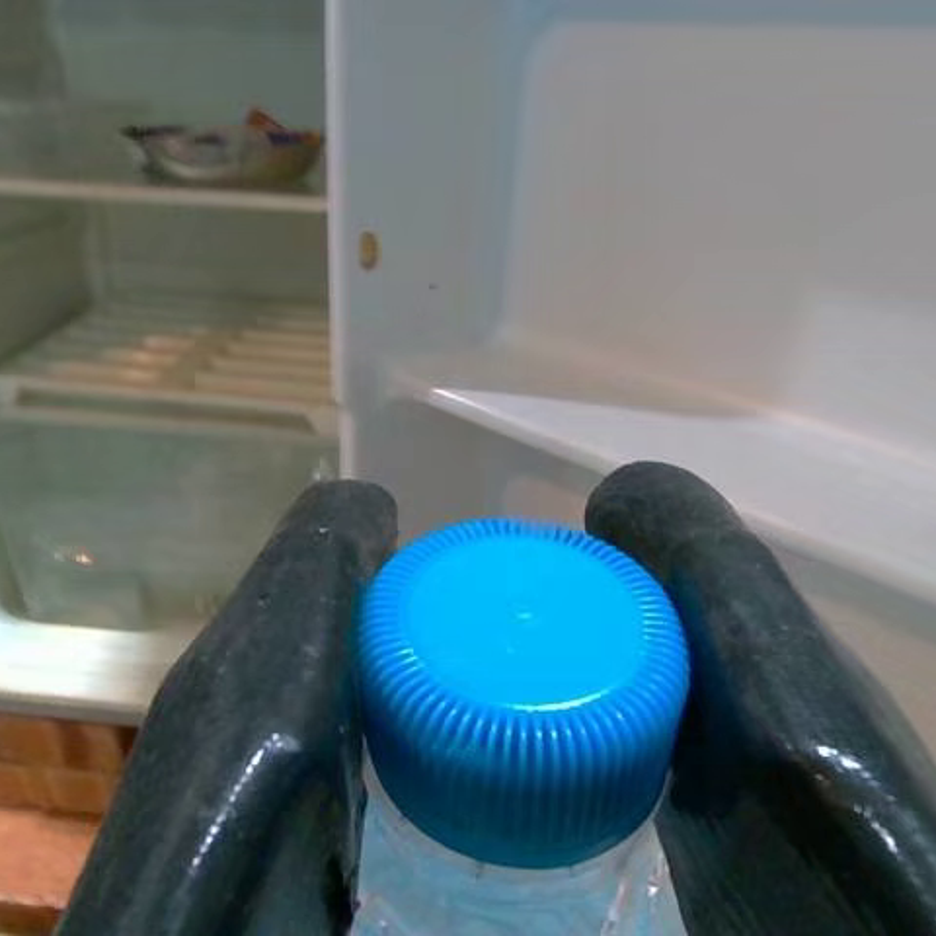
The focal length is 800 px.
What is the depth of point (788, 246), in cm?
27.5
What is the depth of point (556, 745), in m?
0.06
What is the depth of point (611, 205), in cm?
31.4
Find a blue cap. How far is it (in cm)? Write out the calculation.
Pixel: (525, 654)
Endpoints: (484, 861), (547, 526)
Apparent span = sqrt((547 - 484)^2 + (861 - 526)^2) = 341 px
Actual span: about 3.1 cm
Distance from the camera = focal length * actual span / apparent span = 800 * 3.1 / 341 = 7.3 cm
